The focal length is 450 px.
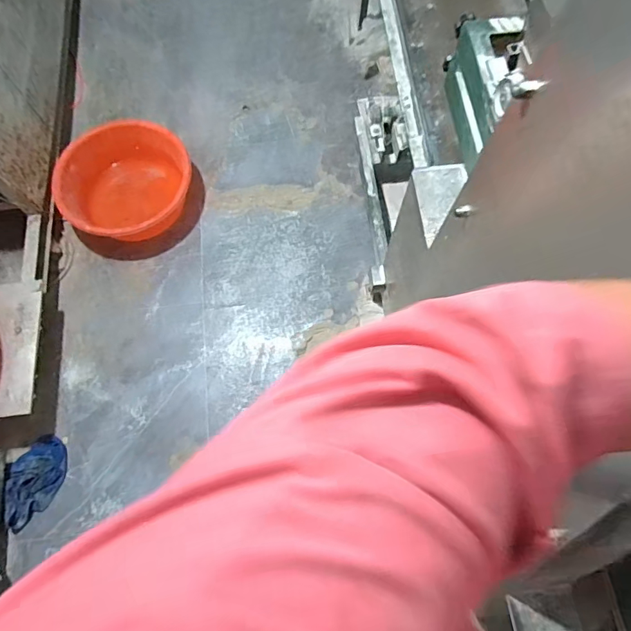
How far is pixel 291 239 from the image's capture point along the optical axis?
142.2cm

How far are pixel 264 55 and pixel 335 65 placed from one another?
26.9cm

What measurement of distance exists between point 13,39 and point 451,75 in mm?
1209

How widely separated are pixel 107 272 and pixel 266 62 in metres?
0.954

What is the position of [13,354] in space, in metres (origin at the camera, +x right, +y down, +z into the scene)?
(-0.769, 0.099, 1.138)

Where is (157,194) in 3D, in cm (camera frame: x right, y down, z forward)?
(-54.2, -41.4, 153.2)

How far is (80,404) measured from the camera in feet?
4.132

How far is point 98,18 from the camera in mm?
1681

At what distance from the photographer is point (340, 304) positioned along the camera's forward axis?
1.347 m

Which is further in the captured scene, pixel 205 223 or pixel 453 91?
pixel 205 223

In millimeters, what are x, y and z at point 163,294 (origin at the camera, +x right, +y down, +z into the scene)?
(-466, -64, 1367)

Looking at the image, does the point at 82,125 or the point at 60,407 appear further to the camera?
the point at 82,125

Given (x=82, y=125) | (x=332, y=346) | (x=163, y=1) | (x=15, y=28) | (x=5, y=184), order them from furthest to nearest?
(x=163, y=1)
(x=82, y=125)
(x=15, y=28)
(x=5, y=184)
(x=332, y=346)

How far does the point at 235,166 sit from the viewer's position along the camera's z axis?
149.4 cm

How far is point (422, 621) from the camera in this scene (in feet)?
0.379

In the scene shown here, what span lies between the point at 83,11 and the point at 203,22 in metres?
0.462

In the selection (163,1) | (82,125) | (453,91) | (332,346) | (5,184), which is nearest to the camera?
(332,346)

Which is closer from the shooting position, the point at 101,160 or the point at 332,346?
the point at 332,346

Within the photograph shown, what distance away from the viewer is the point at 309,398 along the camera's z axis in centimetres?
15.7

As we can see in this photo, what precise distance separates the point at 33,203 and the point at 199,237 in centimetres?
46.3

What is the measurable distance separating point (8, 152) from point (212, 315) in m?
0.678

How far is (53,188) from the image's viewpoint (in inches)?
51.67

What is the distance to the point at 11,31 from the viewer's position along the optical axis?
4.089 feet
